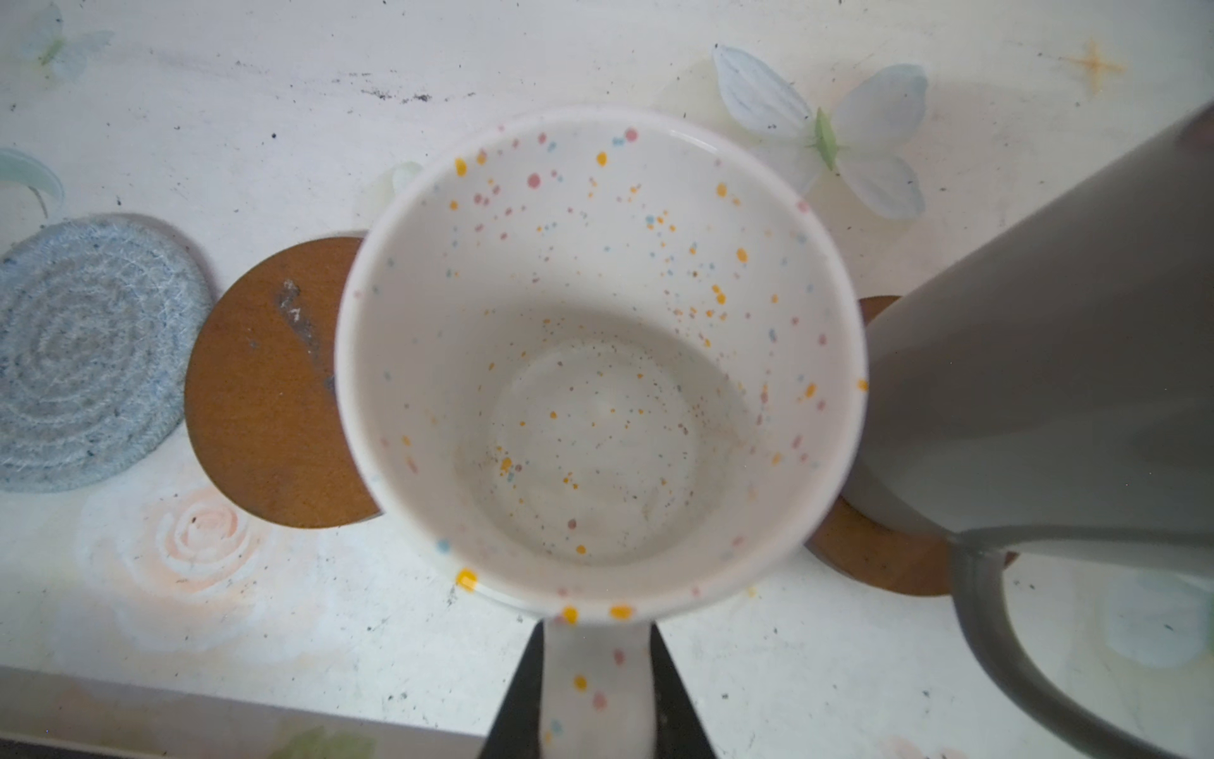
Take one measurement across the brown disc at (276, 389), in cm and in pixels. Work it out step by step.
True size ~ 10.1 cm
Endpoints: (268, 259), (285, 525)
Size in pixels = sqrt((285 - 268)**2 + (525 - 259)**2) = 267 px
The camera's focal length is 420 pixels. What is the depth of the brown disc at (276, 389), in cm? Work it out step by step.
Distance from the camera = focal length * true size / size in pixels = 420 * 10.1 / 267 = 15.9 cm
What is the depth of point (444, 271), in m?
0.091
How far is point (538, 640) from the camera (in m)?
0.073
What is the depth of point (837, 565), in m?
0.162
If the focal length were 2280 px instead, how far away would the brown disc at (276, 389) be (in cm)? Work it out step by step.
Distance from the camera = focal length * true size / size in pixels = 2280 * 10.1 / 267 = 86.2 cm
